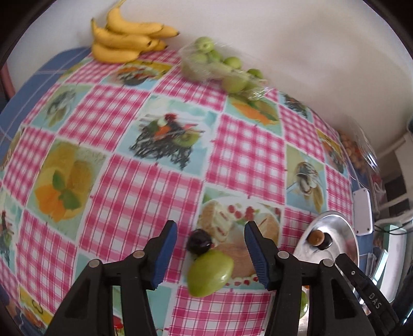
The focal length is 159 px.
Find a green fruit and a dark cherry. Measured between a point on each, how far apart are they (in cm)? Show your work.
Green fruit: at (210, 274), depth ≈ 12.6 cm
Dark cherry: at (198, 241), depth ≈ 14.6 cm
Offset in the image plane ≈ 2.8 cm
Depth offset = 14.6 − 12.6 = 2.0 cm
Straight-line distance = √(offset in the image plane² + depth offset²) = √(2.8² + 2.0²) = 3.4 cm
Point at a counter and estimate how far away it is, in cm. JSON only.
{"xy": [129, 186], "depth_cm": 16.7}
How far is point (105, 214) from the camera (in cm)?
14.8
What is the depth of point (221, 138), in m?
0.224
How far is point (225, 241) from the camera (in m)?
0.175
